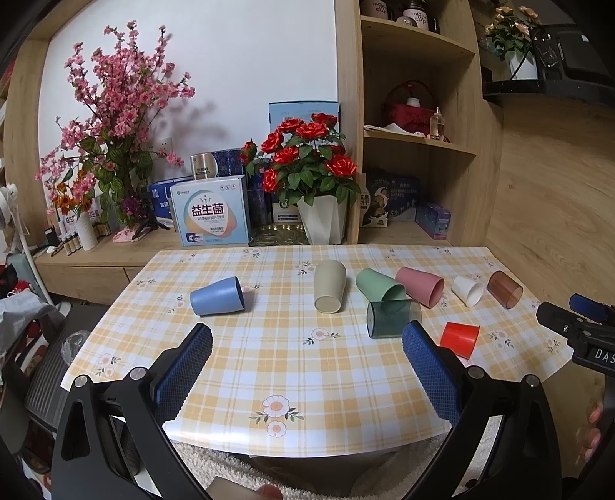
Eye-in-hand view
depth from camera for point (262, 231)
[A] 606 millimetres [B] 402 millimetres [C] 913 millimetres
[C]
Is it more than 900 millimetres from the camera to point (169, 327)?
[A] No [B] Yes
[A]
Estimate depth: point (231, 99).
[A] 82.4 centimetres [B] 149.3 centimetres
[A]
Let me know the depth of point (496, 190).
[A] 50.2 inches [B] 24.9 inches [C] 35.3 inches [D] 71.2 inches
[B]
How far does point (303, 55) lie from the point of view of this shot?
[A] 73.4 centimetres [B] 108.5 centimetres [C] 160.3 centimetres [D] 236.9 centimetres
[A]
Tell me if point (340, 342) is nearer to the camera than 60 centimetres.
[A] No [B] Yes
[B]
